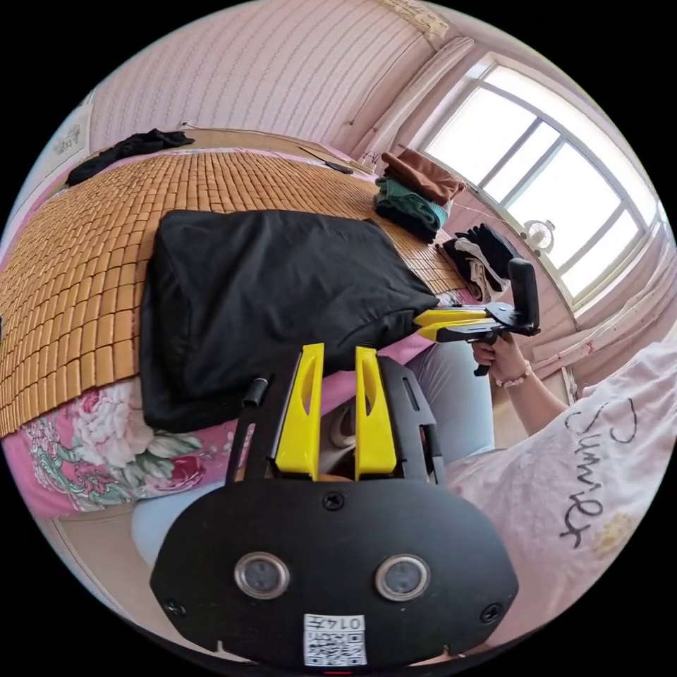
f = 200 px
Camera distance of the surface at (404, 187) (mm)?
About 538 mm.
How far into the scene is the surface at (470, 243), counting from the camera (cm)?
About 57.3 cm.
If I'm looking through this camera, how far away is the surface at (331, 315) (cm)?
About 25.2 cm.
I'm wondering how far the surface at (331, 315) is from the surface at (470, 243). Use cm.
About 66.7 cm.
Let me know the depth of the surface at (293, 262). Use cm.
About 26.4 cm.
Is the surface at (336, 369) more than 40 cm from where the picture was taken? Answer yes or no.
No.
